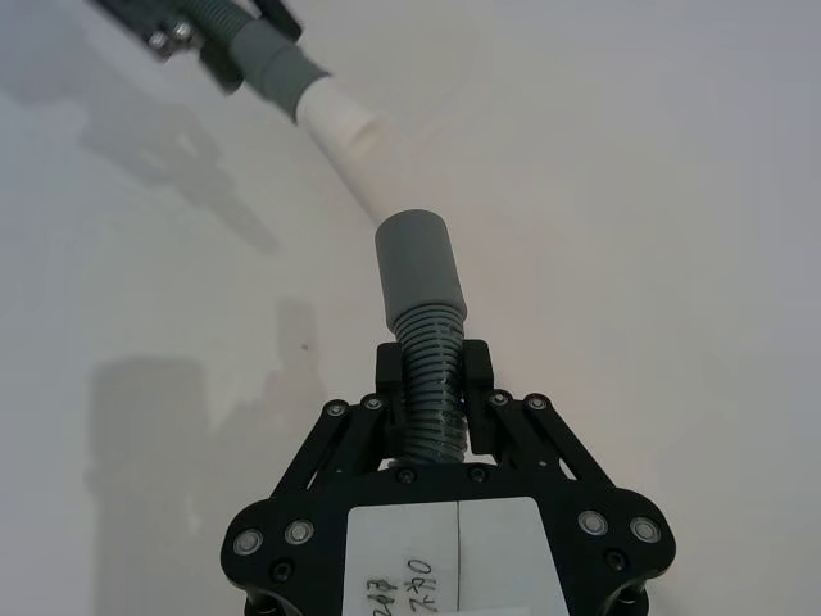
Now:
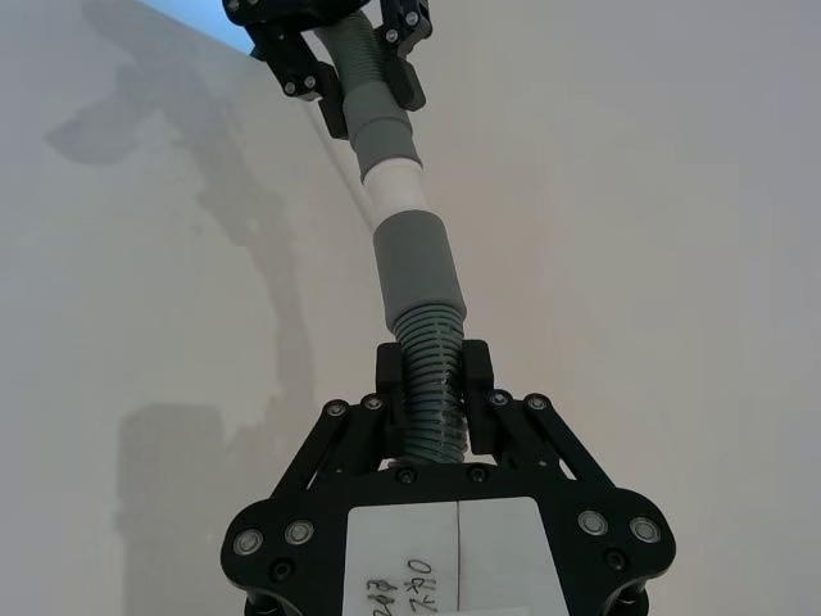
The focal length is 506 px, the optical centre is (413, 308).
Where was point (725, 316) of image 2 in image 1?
[641, 83]
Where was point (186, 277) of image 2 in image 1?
[38, 149]
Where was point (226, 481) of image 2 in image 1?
[140, 346]
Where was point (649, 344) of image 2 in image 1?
[568, 130]
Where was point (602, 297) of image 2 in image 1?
[512, 89]
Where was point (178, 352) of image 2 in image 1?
[50, 228]
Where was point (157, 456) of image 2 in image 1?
[52, 334]
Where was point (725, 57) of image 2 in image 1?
out of view
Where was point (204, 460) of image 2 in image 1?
[109, 329]
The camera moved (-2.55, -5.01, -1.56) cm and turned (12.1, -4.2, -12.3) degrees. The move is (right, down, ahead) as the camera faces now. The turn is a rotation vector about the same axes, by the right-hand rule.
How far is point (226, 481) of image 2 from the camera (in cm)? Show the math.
In image 1: (140, 346)
Lens distortion: small
With the camera's turn undone = (140, 346) rotated by (-12.1, 4.2, 12.3) degrees = (167, 397)
Parallax in y = 397 - 481 = -84 px
Pixels from centre = 397 - 308 = 89 px
Depth = (focal length * move down - pixels from centre * move ahead) / parallax = (506 * (-5.01) - 89 * (-1.56)) / (-84) = (-2535.06 - (-138.84)) / (-84) = -2396.22 / (-84) = 28.5 cm
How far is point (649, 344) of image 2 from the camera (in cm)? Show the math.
In image 1: (568, 130)
Lens distortion: small
With the camera's turn undone = (568, 130) rotated by (-12.1, 4.2, 12.3) degrees = (625, 279)
Parallax in y = 279 - 344 = -65 px
Pixels from centre = 279 - 308 = -29 px
Depth = (focal length * move down - pixels from centre * move ahead) / parallax = (506 * (-5.01) - (-29) * (-1.56)) / (-65) = (-2535.06 - 45.24) / (-65) = -2580.3 / (-65) = 39.7 cm
